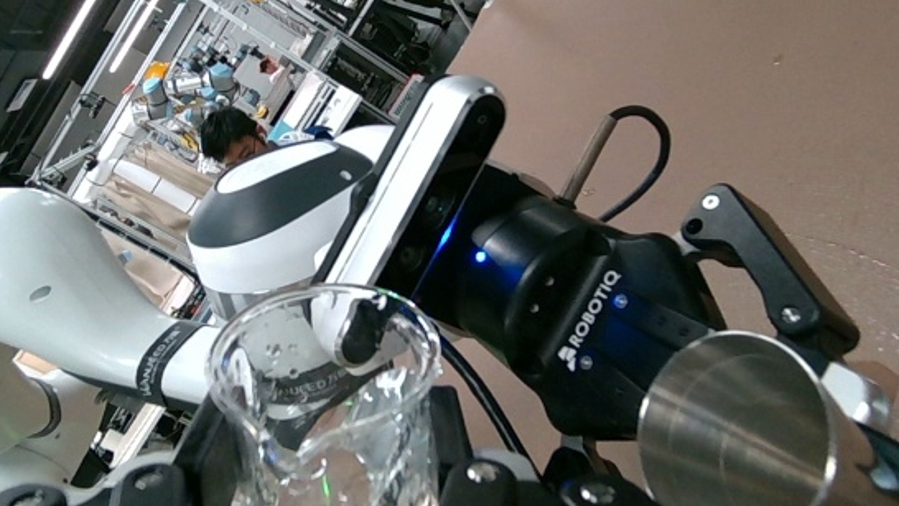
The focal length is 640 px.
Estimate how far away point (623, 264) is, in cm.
24.3
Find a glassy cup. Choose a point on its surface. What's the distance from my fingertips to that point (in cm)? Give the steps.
Where the fingertips would meet: at (334, 414), depth ≈ 16.4 cm
Glassy cup: at (336, 452), depth ≈ 14.2 cm
Forward = object depth − fingertip depth = 14.2 − 16.4 = -2.2 cm
Right of the fingertips ≈ 0.2 cm
Down from the fingertips ≈ 0.1 cm
Total distance = √(forward² + right² + down²) = √((-2.2)² + 0.2² + 0.1²) = 2.2 cm
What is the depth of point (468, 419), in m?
0.65
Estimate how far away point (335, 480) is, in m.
0.14
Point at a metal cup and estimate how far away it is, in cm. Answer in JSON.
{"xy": [754, 459], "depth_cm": 14.1}
